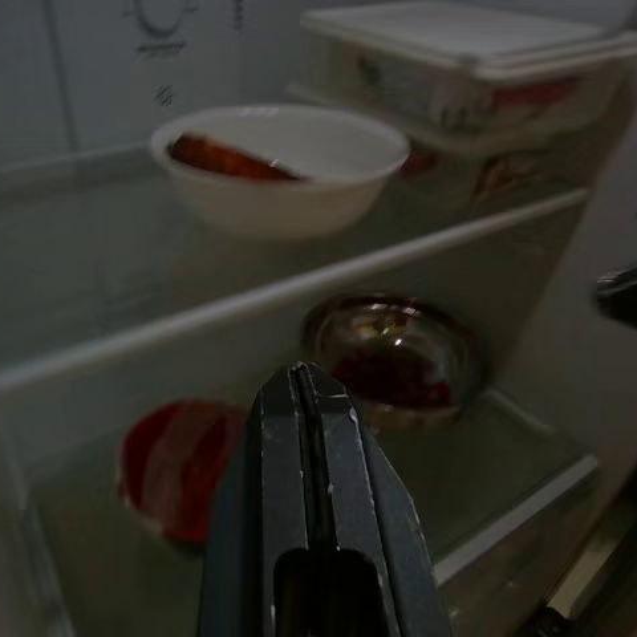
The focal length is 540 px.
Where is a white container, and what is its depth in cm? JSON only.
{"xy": [459, 67], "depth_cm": 27.5}
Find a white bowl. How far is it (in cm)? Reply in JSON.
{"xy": [303, 145], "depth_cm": 35.5}
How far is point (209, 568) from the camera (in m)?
0.07
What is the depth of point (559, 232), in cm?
40.6
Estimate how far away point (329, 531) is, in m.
0.07
